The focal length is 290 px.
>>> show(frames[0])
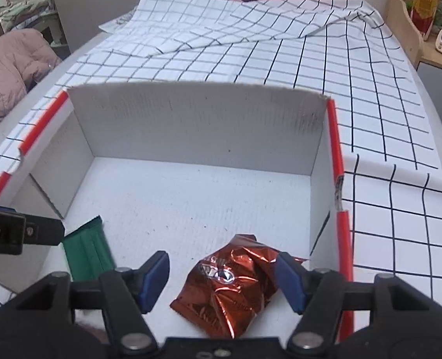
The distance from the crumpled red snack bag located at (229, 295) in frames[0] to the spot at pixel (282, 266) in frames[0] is 89 millimetres.
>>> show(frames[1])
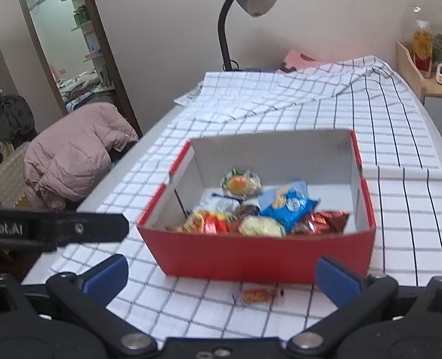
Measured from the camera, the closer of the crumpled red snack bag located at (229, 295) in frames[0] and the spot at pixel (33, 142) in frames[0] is the crumpled red snack bag located at (229, 295) in frames[0].
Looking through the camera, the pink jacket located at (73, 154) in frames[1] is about 1071 millimetres away.
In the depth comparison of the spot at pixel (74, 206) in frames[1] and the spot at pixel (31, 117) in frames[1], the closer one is the spot at pixel (74, 206) in frames[1].
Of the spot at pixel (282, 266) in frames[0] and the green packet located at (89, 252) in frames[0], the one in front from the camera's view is the spot at pixel (282, 266) in frames[0].
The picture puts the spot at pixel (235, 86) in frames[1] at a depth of 940 millimetres.
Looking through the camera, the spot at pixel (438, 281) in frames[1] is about 71 millimetres away.
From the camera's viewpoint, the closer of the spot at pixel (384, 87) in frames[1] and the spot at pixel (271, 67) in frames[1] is the spot at pixel (384, 87) in frames[1].
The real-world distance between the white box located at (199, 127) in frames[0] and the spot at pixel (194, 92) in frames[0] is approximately 42 millimetres.
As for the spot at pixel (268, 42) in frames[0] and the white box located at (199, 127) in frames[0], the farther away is the spot at pixel (268, 42) in frames[0].
